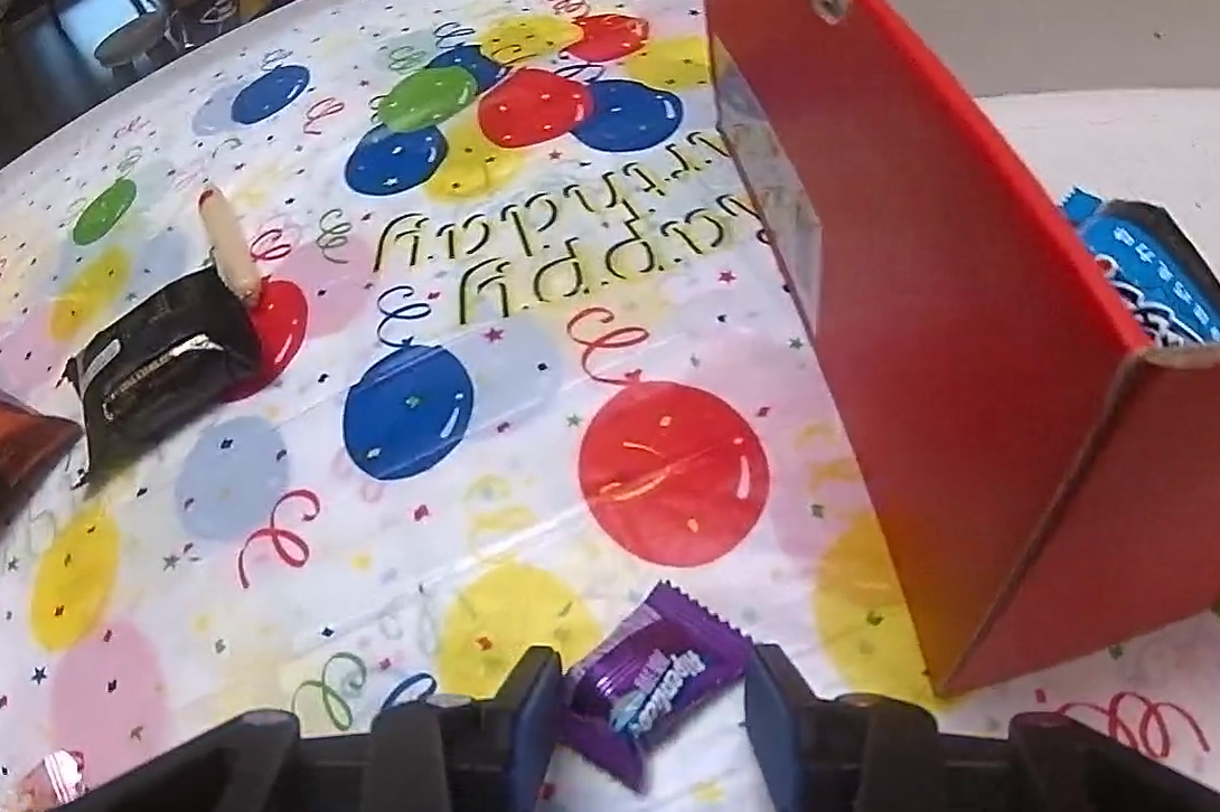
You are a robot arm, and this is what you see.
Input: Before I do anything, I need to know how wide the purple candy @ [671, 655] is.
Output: Approximately 2.3 cm
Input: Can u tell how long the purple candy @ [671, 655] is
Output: Approximately 3.9 cm
